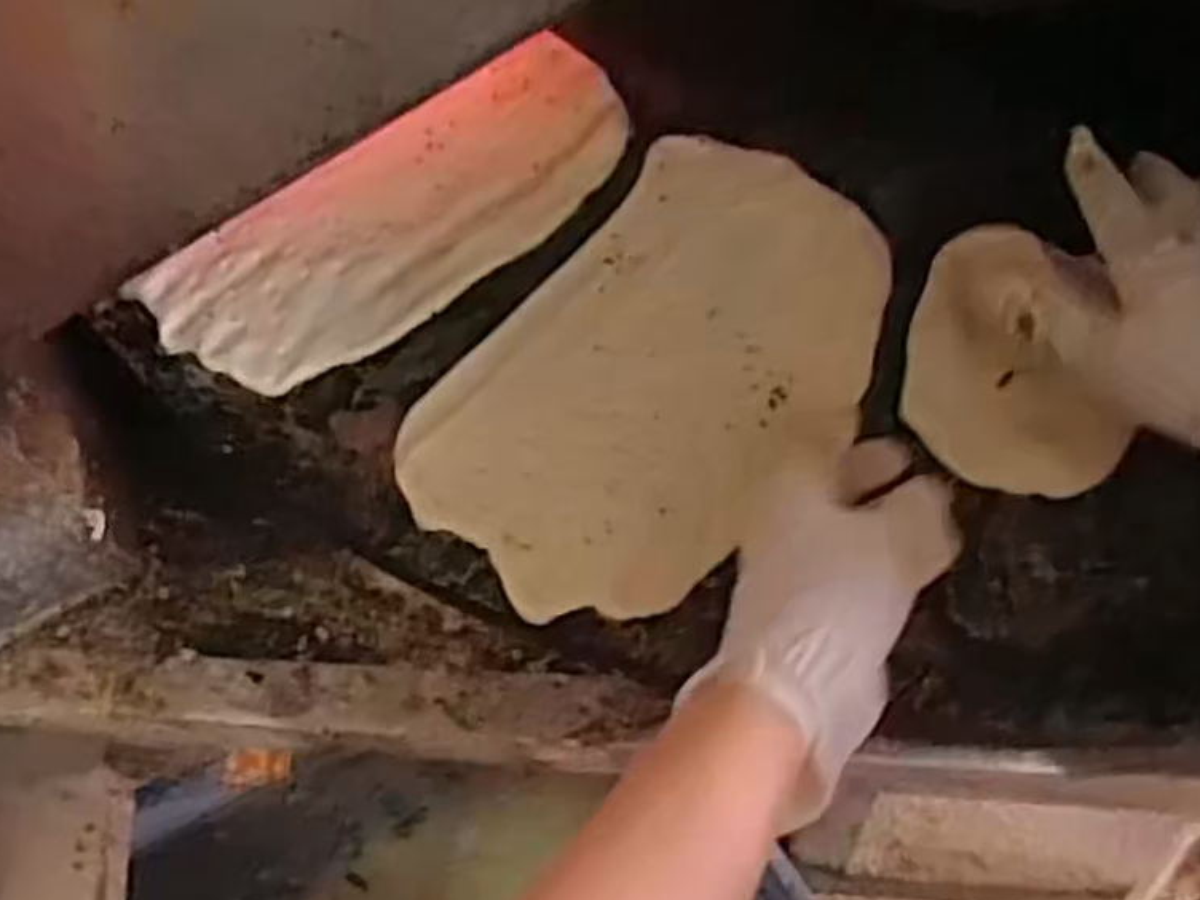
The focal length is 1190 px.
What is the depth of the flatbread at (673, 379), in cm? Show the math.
Edges: (861, 209), (506, 597)
True size ≈ 23.2 cm
Size in pixels = √((861 - 506)² + (597 - 209)²) = 526 px
Distance from the camera = focal length × true size / size in pixels = 1190 × 23.2 / 526 = 52.5 cm
